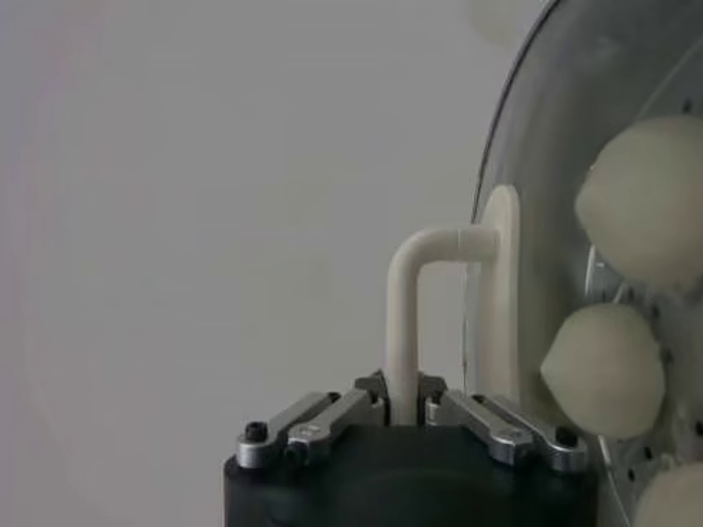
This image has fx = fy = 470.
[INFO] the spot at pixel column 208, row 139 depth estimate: 0.515 meters
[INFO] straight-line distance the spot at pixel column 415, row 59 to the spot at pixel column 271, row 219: 0.238 meters
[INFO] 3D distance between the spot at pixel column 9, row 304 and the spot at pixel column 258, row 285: 0.248 meters
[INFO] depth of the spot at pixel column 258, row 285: 0.508 meters
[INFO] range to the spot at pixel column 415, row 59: 0.522 meters
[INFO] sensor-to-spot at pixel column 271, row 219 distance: 0.513 meters
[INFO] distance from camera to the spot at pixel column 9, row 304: 0.492 meters
